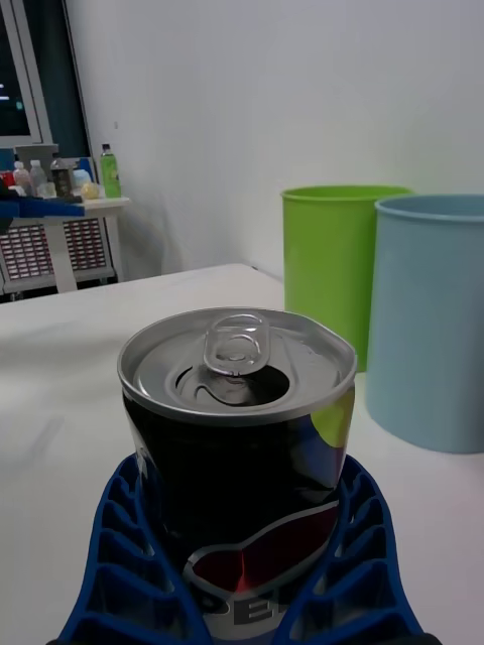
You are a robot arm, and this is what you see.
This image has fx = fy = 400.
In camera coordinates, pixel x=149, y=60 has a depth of 54.6 in.
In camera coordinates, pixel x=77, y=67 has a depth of 115.7 in.
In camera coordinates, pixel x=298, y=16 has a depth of 25.4 in.
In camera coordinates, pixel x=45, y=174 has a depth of 64.7 in.
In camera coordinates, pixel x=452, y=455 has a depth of 14.7 in.
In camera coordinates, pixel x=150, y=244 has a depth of 78.5 in.
